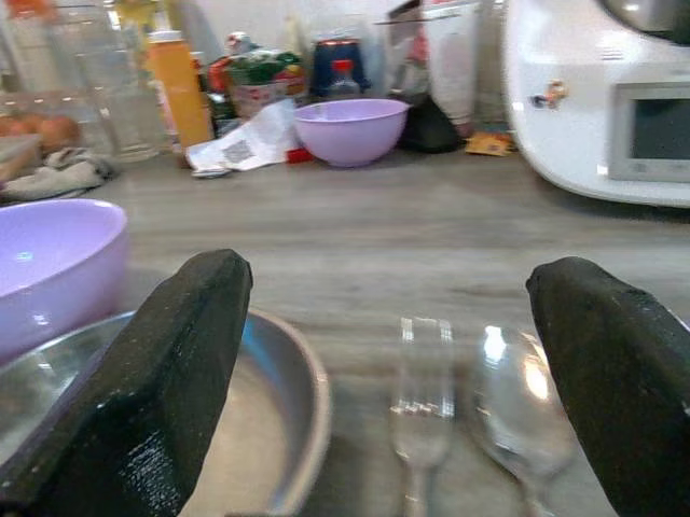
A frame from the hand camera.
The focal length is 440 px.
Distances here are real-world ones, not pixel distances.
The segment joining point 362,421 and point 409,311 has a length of 86mm.
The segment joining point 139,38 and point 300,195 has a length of 419mm.
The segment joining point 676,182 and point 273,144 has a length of 441mm.
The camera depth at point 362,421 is 191mm.
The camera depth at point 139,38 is 663mm.
